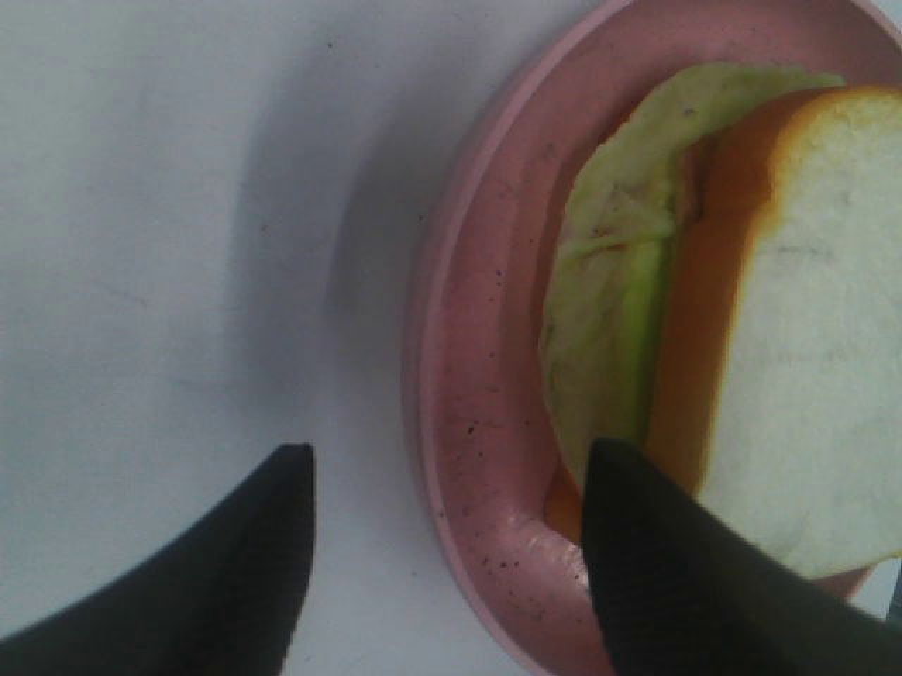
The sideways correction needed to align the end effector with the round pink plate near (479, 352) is 0.9 centimeters right.
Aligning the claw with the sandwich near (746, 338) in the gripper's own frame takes 6.8 centimeters right and 0.8 centimeters up.
